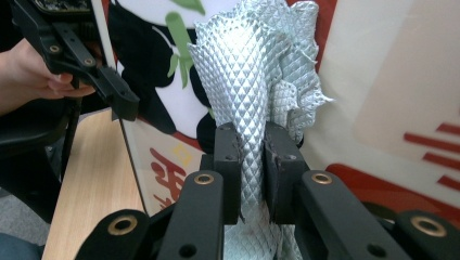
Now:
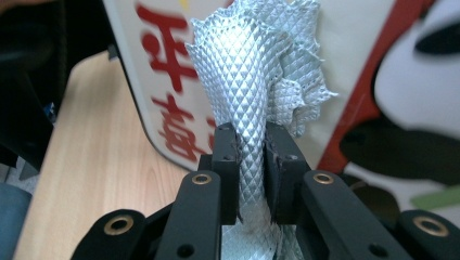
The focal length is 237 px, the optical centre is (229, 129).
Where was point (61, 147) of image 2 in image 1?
[67, 207]
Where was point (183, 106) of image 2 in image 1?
hidden
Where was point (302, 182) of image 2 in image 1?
on the gripper
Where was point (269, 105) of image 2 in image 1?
moved
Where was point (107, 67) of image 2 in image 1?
[110, 127]
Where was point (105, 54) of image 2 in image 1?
[109, 111]
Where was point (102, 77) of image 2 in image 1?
[105, 137]
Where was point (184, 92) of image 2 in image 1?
hidden
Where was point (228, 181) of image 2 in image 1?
on the gripper
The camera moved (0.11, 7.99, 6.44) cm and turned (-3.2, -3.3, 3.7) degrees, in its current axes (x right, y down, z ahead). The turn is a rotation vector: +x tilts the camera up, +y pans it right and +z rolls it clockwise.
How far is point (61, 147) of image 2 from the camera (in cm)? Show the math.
Same point in image 1: (67, 207)
Lens distortion: small
Without the rotation = (67, 207) rotated by (3.2, 3.3, -3.7) degrees = (93, 199)
Disparity in y = 199 - 147 = 52 px
Pixels from centre = 199 - 129 = 70 px
Depth = (focal length * move down - pixels from centre * move ahead) / disparity = (237 * 7.99 - 70 * 6.44) / 52 = (1893.63 - 450.8) / 52 = 1442.83 / 52 = 27.7 cm
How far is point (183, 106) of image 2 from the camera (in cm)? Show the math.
Same point in image 1: hidden, so can't triangulate
Estimated depth: about 15.6 cm
